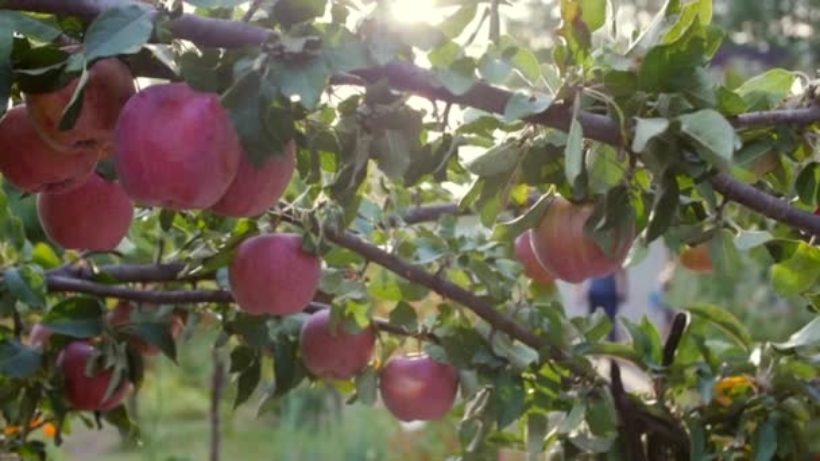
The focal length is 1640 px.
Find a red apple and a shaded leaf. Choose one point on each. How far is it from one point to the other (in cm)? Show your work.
Red apple: pixel (176, 147), depth: about 110.7 cm
Shaded leaf: pixel (723, 321), depth: about 162.2 cm
Gap across the image: about 49.1 cm
Depth gap = 162.2 - 110.7 = 51.5 cm
Distance = sqrt(gap across the image^2 + depth gap^2) = sqrt(49.1^2 + 51.5^2) = 71.2 cm
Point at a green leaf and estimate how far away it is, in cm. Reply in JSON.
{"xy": [575, 148], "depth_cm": 111.3}
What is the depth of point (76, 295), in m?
1.599
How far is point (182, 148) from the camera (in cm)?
110.5
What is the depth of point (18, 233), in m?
1.607
